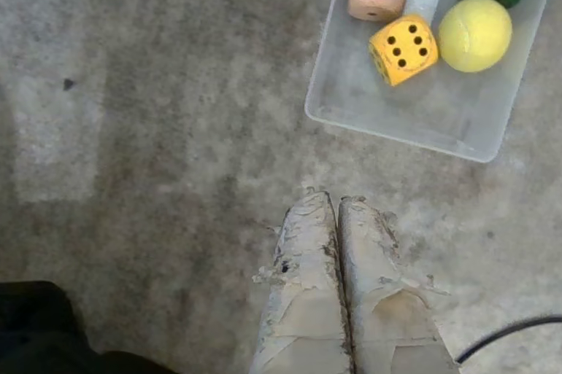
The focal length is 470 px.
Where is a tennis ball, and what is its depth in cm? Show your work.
Position in the image: (476, 28)
Edge pixels: (450, 10), (499, 58)
Apparent span = √((499 - 450)² + (58 - 10)²) = 69 px
Physical span ≈ 6.3 cm
Distance = focal length × physical span / apparent span = 470 × 6.3 / 69 = 42.9 cm
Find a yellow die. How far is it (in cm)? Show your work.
Position in the image: (404, 48)
Edge pixels: (389, 23), (417, 73)
Apparent span = √((417 - 389)² + (73 - 23)²) = 57 px
Physical span ≈ 5.1 cm
Distance = focal length × physical span / apparent span = 470 × 5.1 / 57 = 42.1 cm
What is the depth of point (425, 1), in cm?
46.5
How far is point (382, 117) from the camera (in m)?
0.497
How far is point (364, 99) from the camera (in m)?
0.494
